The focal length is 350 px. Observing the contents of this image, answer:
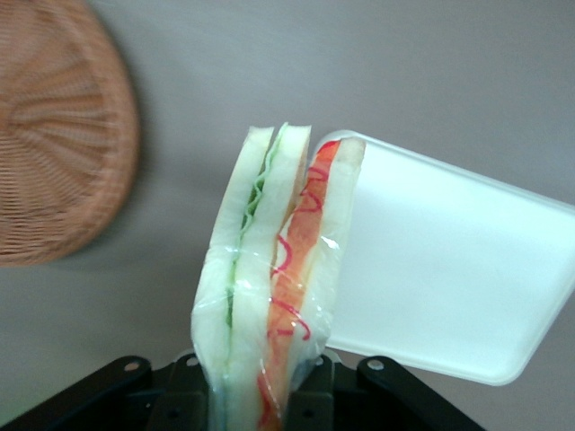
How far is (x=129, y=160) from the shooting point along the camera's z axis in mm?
327

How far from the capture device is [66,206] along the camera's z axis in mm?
375

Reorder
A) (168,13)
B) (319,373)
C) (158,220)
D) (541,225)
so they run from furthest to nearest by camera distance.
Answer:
1. (541,225)
2. (158,220)
3. (168,13)
4. (319,373)

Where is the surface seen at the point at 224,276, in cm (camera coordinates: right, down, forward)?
(-2.3, 2.0, 12.2)

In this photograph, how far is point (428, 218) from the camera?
421 millimetres

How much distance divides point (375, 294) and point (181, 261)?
0.804 feet

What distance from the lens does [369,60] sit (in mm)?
366

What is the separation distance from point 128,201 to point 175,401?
34.6 cm

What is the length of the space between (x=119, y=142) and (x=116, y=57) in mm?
74

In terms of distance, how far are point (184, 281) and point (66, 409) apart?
344 mm

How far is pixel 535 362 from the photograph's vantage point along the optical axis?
0.500 metres

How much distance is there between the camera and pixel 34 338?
0.436 metres

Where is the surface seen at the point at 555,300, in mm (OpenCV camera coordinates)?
(360, 109, 469)

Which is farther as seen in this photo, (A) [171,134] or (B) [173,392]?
(A) [171,134]

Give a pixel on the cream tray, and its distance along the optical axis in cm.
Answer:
(449, 260), 44.0 cm

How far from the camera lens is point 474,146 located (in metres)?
0.400

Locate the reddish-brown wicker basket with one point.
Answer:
(54, 135)

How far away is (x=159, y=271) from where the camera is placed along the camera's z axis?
421 mm

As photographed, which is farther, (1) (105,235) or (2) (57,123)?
(1) (105,235)

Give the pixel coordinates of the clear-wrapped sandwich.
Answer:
(269, 287)
